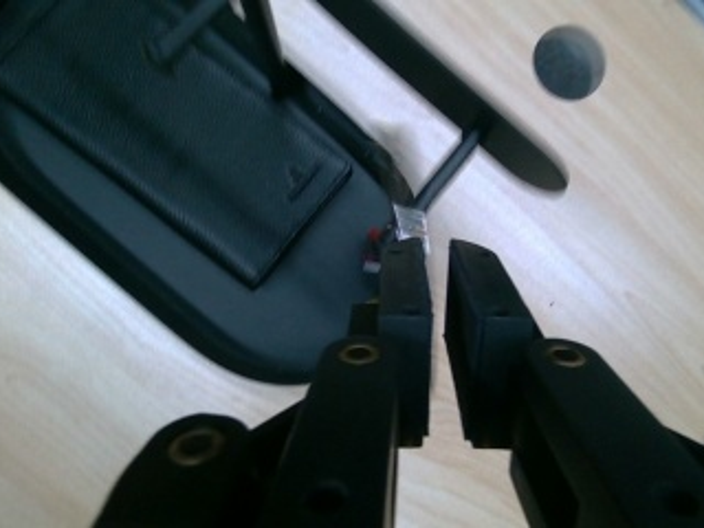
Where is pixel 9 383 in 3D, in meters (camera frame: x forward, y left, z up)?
(0.299, 0.200, -0.071)

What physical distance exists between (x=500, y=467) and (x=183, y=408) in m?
0.204

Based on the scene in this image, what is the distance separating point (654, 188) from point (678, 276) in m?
0.062

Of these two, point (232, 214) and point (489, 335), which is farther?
point (232, 214)

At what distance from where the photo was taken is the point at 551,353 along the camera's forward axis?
0.071m

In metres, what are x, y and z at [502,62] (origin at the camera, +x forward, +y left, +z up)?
(0.300, -0.097, 0.130)

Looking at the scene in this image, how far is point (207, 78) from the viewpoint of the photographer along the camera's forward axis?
28.4 centimetres

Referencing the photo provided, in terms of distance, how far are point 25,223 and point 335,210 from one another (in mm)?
182

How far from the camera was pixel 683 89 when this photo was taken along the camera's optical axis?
11.89 inches

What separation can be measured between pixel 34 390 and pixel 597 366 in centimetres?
32.7

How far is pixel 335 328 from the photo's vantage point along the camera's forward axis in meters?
0.299

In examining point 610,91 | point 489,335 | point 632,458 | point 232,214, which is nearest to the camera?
point 632,458

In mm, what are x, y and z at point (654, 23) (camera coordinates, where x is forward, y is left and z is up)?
(301, -203, 162)

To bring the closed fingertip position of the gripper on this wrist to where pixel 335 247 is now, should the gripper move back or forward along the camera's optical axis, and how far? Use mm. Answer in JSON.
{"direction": "forward", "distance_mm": 187}

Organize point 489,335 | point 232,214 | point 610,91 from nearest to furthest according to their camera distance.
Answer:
point 489,335
point 232,214
point 610,91

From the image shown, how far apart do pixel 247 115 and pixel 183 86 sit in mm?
39

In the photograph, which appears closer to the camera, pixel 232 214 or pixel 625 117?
pixel 232 214

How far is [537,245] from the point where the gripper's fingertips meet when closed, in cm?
21.8

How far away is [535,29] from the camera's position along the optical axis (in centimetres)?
30.0

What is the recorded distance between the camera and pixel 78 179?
11.67 inches

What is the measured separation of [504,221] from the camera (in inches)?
11.88

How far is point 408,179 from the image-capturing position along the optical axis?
11.81 inches

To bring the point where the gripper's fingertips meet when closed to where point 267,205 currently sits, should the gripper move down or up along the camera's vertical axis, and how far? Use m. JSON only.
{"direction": "up", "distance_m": 0.040}

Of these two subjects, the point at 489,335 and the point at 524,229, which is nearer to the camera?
the point at 489,335

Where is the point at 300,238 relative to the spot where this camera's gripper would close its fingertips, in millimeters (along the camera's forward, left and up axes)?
(187, 50, 22)

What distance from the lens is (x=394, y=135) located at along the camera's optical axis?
0.984 ft

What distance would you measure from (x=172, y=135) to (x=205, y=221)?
0.171 ft
